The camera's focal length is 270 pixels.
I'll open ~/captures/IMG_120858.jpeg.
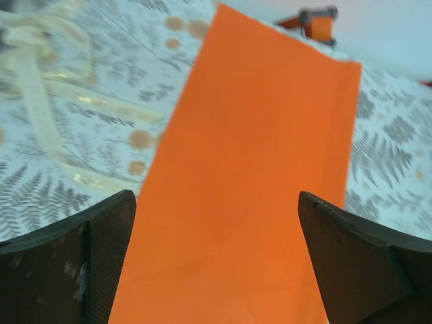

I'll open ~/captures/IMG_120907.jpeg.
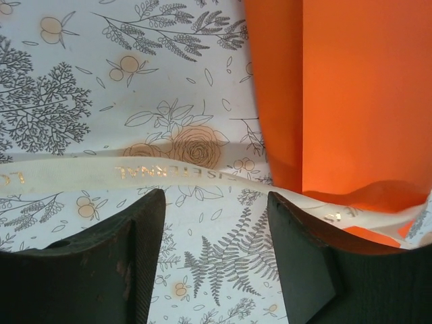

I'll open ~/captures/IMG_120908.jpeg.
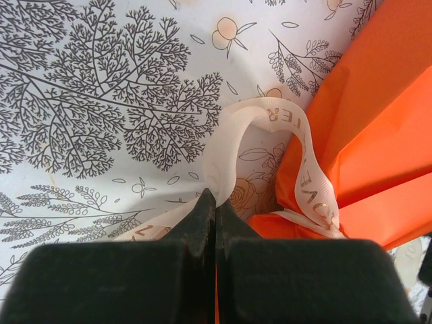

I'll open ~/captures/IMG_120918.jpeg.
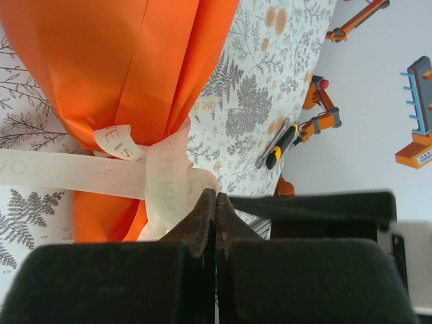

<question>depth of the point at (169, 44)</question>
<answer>16.5 centimeters</answer>
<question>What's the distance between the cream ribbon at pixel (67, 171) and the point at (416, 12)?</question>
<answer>76.9 centimeters</answer>
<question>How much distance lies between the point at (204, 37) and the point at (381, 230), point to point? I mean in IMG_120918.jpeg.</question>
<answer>19.3 centimeters</answer>
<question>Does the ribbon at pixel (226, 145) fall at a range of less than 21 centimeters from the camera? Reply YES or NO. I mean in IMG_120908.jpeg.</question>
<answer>YES</answer>
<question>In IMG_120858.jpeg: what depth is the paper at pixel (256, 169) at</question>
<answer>38.3 centimeters</answer>
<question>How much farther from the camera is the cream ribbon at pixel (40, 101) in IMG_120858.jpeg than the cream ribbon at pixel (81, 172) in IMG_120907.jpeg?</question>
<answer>14.7 centimeters</answer>
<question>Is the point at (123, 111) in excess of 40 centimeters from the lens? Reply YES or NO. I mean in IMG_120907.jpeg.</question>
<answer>NO</answer>
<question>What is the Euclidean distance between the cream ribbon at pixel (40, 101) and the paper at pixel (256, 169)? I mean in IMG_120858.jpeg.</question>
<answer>29.8 centimeters</answer>
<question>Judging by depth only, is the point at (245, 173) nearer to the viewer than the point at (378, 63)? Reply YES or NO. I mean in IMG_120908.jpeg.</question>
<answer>NO</answer>
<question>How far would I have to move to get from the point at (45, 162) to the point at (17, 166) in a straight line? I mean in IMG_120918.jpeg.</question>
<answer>2.1 centimeters</answer>
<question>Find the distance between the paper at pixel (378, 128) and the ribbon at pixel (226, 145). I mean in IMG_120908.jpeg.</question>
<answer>7.9 centimeters</answer>
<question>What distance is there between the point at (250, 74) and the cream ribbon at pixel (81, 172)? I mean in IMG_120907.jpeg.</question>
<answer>14.4 centimeters</answer>
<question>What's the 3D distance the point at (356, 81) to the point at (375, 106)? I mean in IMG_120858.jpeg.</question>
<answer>5.8 centimeters</answer>
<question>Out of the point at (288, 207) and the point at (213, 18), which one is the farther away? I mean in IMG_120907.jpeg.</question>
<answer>the point at (213, 18)</answer>
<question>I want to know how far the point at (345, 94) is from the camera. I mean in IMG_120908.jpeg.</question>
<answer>13.6 centimeters</answer>
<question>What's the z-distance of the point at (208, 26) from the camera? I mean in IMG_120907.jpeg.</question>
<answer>18.6 centimeters</answer>
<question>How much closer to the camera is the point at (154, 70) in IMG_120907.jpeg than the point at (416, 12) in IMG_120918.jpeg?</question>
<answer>40.5 centimeters</answer>
